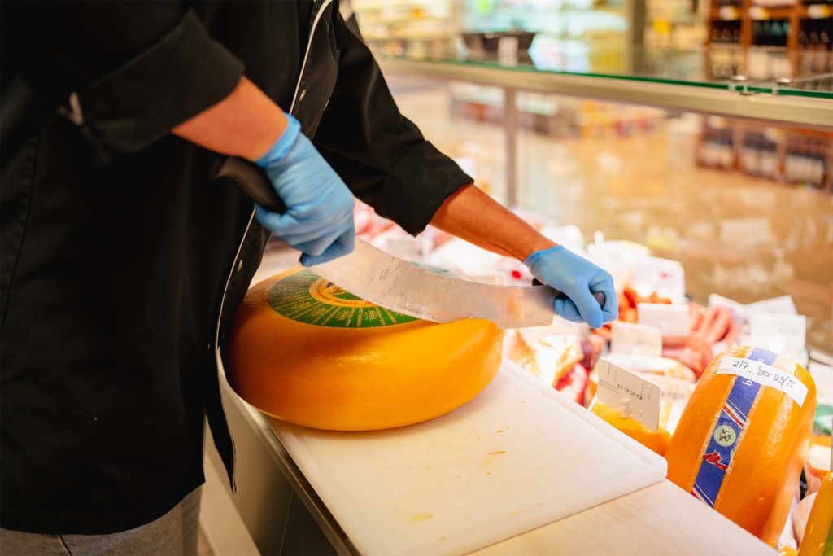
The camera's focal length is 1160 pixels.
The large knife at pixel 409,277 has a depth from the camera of 1.45 metres.
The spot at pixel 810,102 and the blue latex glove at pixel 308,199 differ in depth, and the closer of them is the blue latex glove at pixel 308,199.
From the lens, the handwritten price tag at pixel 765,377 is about 1.50 metres away.
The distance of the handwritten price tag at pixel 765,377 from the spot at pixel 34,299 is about 0.90 metres.
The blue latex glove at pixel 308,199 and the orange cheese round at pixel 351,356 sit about 0.26 metres from each other.
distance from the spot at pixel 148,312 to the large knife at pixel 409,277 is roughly 0.33 metres
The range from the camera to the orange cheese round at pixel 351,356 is 1.47 metres.
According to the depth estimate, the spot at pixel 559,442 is 1.46 metres from the camera.
